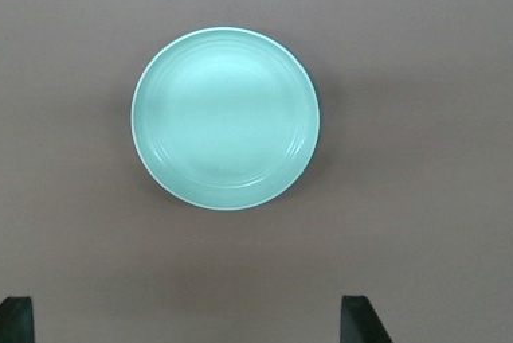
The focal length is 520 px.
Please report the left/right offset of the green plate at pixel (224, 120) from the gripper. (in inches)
0.5 in to the right

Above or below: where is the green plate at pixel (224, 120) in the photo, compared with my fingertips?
above

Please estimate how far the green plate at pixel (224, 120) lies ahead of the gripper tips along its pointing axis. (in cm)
around 40.3 cm

